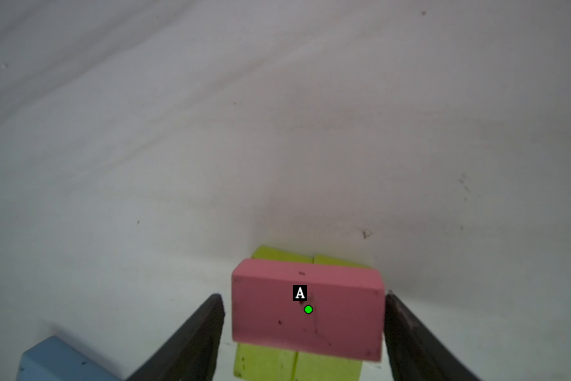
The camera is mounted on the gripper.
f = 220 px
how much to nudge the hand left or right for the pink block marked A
0.4 cm right

